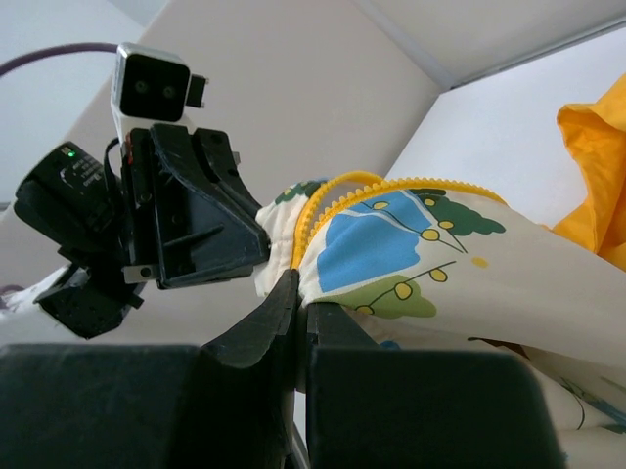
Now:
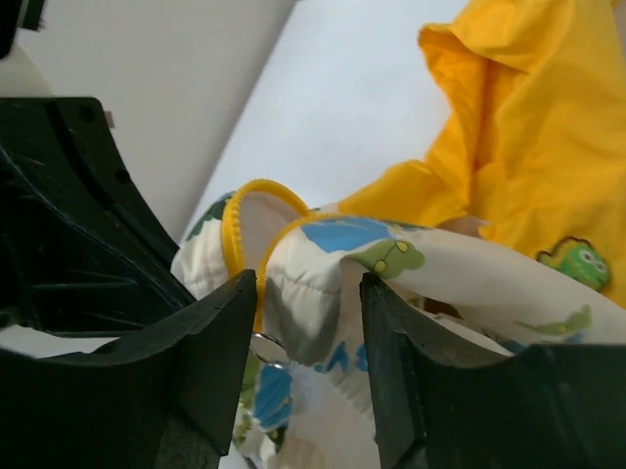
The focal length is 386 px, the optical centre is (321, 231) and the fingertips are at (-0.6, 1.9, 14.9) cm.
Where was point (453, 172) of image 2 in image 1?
[580, 238]
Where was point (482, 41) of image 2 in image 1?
[624, 118]
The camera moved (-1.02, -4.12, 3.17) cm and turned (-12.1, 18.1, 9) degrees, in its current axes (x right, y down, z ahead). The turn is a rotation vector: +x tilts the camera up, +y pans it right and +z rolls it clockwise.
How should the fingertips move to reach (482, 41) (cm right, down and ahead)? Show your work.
Same point in image 1: (624, 118)
Lens distortion: small
Without the rotation = (624, 118) rotated by (12.1, -18.1, -9) degrees = (455, 15)
Shift in x = 455 − 482 = -27 px
Pixels from centre = 455 − 321 = 134 px
Depth = (focal length × move right − pixels from centre × move ahead) ÷ shift = (386 × (-1.02) − 134 × 3.17) ÷ (-27) = (-393.72 − 424.78) ÷ (-27) = -818.5 ÷ (-27) = 30.3 cm
Right of the camera ≈ 12.8 cm
Down from the camera ≈ -15.2 cm
Offset = (right, down, depth) − fingertips = (12.8, -15.2, 30.3) − (-0.6, 1.9, 14.9) = (13.4, -17.1, 15.4) cm
Between the fingers? no
